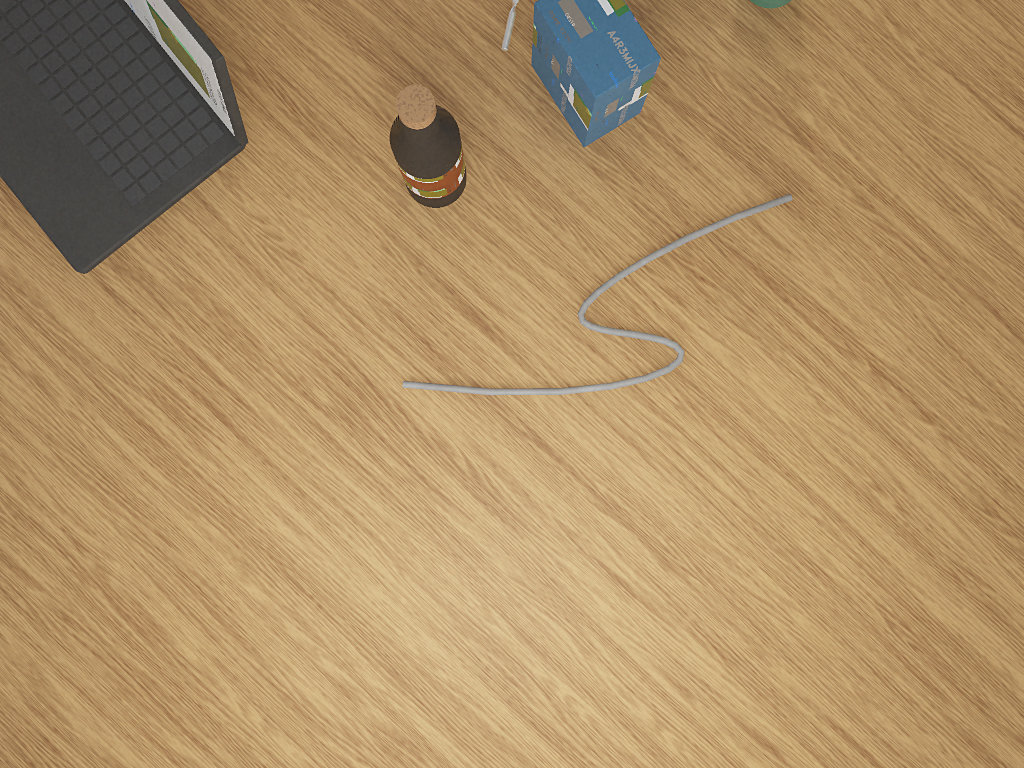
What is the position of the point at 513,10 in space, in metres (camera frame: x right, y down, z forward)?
(0.001, -0.365, 1.091)

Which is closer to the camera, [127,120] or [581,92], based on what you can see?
[581,92]

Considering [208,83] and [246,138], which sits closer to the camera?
[208,83]

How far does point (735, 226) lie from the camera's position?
1.08 metres

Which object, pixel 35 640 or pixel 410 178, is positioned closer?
pixel 410 178

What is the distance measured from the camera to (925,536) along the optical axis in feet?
3.50

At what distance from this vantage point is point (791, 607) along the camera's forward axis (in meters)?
1.06

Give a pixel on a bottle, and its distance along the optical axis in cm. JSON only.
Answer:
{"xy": [427, 148], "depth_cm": 91.6}

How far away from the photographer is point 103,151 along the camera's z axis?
1.07 meters

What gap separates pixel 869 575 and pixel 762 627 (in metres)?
0.11

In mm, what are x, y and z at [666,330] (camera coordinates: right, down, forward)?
(149, -52, 1078)

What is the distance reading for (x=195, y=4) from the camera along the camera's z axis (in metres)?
1.10

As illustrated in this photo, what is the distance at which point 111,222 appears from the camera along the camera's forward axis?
1072 mm

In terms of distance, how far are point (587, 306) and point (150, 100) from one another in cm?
46.6

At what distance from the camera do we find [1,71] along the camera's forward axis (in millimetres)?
1081

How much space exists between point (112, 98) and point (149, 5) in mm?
134

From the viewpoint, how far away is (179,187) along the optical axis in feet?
3.52

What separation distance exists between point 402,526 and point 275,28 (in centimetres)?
50.2
